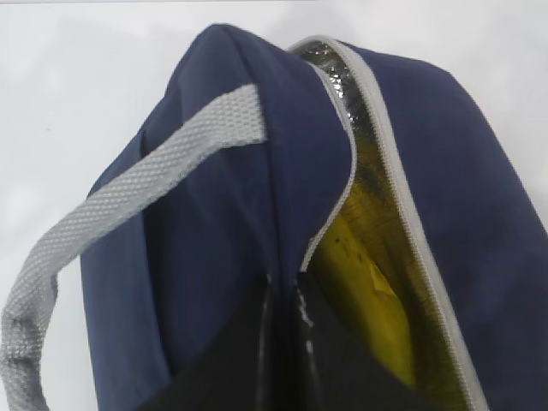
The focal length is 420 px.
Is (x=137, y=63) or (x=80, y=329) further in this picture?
(x=137, y=63)

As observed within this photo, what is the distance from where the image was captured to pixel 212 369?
7.2 centimetres

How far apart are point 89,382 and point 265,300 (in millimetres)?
257

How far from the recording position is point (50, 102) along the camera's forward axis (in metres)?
0.371

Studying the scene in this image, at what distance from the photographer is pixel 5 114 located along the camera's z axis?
1.172 ft

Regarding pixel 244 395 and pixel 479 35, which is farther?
pixel 479 35

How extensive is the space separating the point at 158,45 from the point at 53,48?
0.310 ft

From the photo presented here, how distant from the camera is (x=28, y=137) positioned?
0.354 metres

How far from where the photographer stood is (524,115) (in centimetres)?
42.8

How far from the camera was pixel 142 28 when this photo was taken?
0.425m

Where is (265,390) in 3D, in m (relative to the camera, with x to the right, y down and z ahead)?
(-0.001, 0.031, 0.066)

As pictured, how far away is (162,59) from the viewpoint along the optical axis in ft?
1.363

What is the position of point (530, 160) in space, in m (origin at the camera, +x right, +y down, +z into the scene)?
(0.245, -0.030, 0.407)

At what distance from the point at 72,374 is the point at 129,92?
0.239m

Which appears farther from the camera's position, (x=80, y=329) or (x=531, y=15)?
(x=531, y=15)

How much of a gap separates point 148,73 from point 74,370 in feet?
0.862

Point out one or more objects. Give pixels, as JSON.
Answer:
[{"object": "banana", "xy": [368, 300]}]

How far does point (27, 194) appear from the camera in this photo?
33.4cm
